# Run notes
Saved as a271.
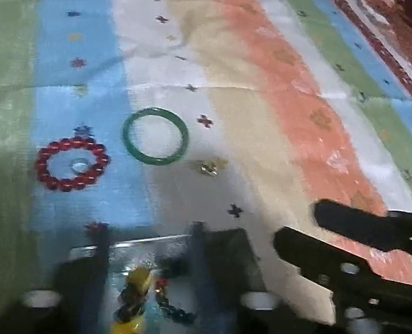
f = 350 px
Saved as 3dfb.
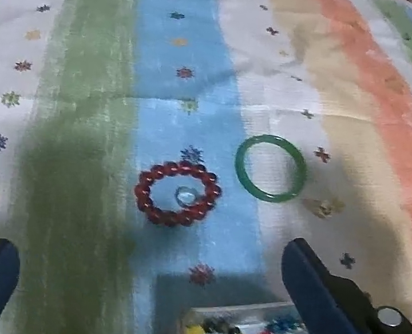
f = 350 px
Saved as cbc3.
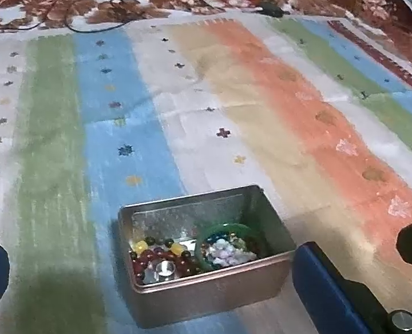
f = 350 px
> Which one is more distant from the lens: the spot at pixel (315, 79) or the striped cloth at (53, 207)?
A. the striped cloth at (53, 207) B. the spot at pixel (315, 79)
B.
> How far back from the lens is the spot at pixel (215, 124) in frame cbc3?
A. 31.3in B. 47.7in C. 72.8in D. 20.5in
D.
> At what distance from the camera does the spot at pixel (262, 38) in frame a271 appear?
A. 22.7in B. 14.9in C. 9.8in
A.
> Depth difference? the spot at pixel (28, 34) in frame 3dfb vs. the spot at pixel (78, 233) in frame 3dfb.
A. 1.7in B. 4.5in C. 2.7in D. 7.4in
B.
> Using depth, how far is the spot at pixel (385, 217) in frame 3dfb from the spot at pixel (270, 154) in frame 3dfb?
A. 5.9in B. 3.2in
A.
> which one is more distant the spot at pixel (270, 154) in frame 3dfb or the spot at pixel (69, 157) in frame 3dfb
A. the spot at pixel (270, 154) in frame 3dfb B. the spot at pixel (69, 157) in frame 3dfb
A.
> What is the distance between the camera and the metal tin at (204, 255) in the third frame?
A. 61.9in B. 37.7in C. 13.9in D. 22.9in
C.
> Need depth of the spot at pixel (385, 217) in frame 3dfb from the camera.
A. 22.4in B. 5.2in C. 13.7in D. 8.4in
C.
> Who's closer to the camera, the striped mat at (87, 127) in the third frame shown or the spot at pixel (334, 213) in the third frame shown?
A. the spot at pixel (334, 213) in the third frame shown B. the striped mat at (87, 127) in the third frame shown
A.
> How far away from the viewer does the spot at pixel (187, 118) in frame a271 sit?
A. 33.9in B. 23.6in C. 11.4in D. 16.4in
D.
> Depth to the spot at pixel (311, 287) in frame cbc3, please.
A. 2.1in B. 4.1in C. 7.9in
B.
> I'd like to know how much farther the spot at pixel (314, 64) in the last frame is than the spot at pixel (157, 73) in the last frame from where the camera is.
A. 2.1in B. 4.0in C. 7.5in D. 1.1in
B.
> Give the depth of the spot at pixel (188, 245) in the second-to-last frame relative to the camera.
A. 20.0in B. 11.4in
B.
